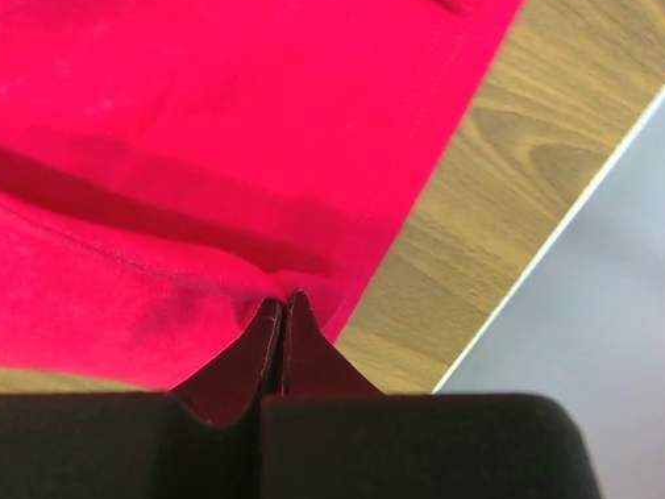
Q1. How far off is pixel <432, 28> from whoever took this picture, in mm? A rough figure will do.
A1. 160

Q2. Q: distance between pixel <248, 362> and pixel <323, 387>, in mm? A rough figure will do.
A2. 18

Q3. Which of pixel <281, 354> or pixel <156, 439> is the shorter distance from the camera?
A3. pixel <156, 439>

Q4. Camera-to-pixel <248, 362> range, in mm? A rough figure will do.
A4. 94

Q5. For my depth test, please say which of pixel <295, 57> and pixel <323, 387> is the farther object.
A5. pixel <295, 57>

